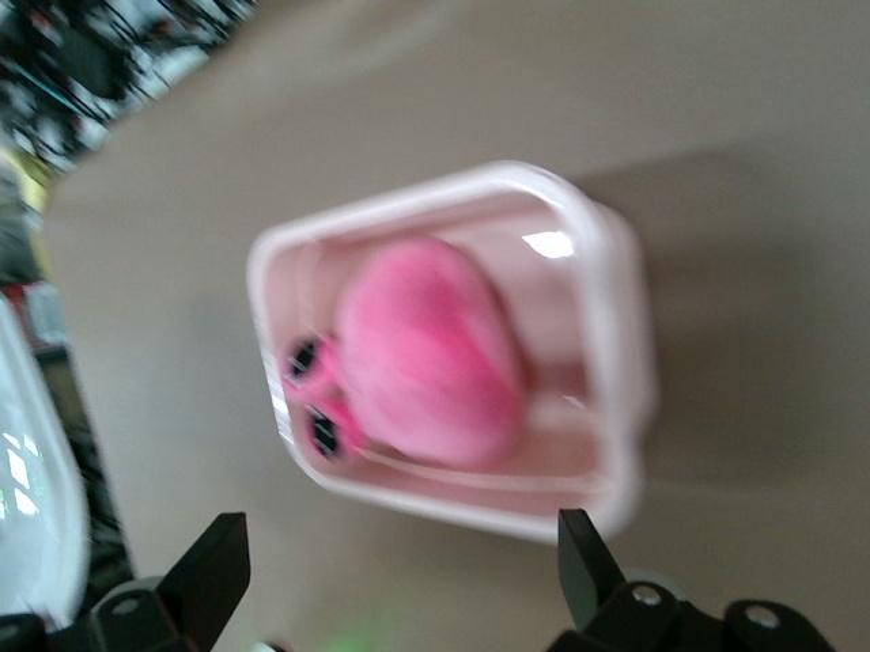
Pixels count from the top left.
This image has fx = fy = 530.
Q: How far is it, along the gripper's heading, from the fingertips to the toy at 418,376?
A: 24.9 centimetres along the approach axis.
